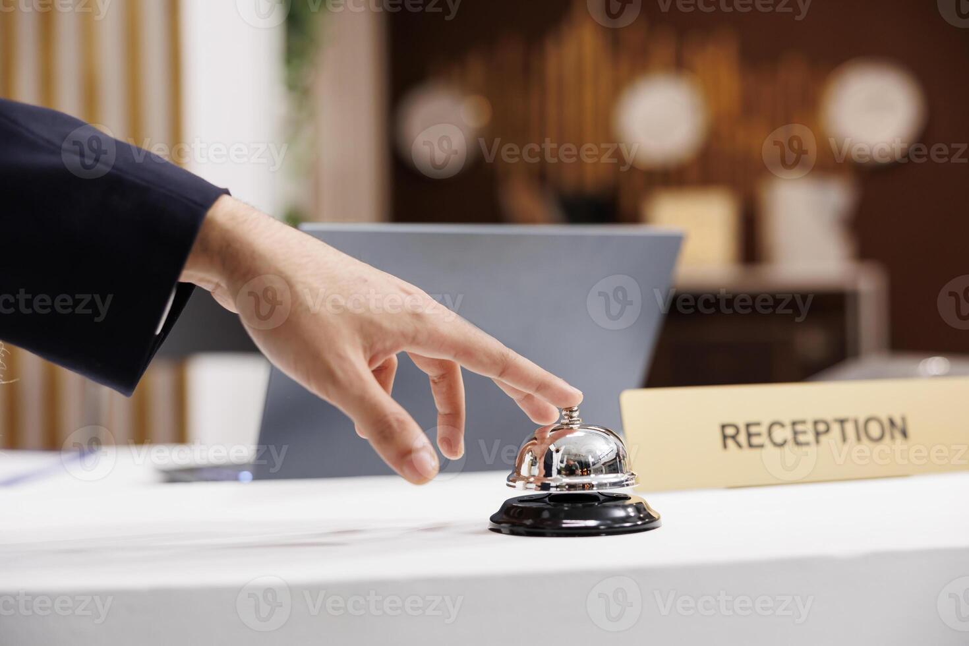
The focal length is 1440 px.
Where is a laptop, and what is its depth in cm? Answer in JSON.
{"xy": [513, 305], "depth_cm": 98.4}
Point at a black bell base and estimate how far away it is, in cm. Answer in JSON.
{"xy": [573, 514], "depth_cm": 75.6}
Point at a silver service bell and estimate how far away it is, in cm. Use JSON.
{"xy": [573, 484], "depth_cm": 75.4}
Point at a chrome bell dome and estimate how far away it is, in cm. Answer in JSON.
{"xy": [572, 458], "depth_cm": 75.5}
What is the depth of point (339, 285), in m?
0.749
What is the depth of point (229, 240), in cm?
72.8
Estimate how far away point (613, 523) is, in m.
0.752
